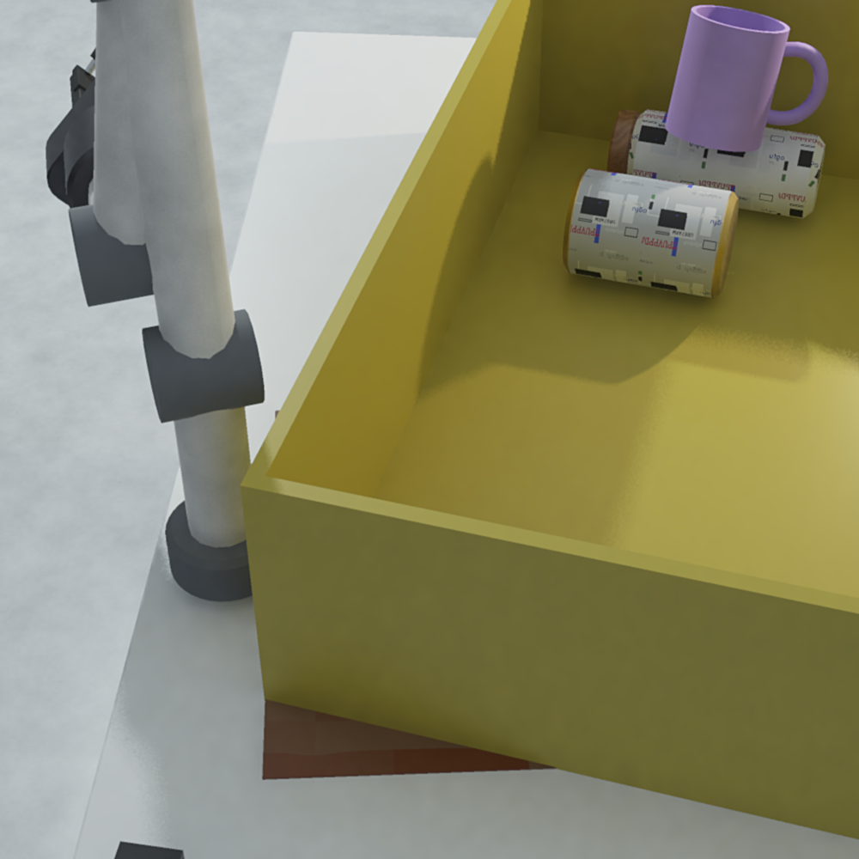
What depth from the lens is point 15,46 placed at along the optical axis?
2.723 m

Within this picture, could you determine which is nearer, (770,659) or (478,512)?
(770,659)

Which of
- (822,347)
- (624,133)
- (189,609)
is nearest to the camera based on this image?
(189,609)

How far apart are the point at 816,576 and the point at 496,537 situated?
0.286 metres

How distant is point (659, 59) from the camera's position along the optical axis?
1366mm

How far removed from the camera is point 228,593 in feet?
3.520

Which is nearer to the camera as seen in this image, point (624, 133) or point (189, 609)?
point (189, 609)

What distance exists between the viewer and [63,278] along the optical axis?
231.5 centimetres

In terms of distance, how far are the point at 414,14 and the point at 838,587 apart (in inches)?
73.34

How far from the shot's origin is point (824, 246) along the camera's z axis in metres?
1.325

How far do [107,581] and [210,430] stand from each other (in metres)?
0.971

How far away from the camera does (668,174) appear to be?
1.334 metres

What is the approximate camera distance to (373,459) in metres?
1.126

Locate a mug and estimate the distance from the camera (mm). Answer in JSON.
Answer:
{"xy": [735, 79], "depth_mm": 1250}

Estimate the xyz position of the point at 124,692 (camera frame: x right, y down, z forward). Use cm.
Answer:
(-17.2, 14.9, 103.5)

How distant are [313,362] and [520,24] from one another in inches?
16.82

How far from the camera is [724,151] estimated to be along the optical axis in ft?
4.332

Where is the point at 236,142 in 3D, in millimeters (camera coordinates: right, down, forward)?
(-266, -397, 2534)
